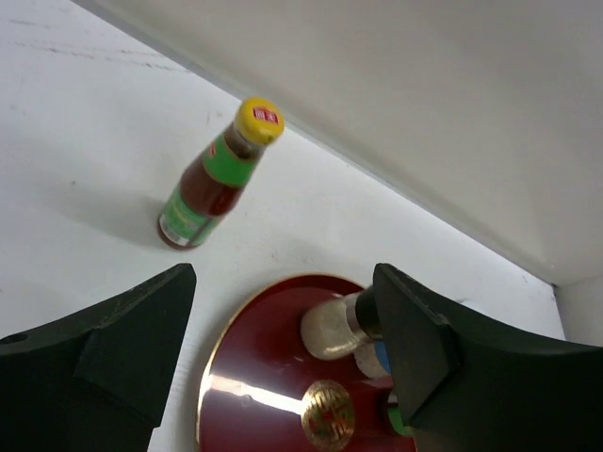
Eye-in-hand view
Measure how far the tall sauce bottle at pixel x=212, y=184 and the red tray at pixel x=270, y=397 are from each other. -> 0.220 m.
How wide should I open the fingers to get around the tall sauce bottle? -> 0.044 m.
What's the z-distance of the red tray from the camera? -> 0.362 m.
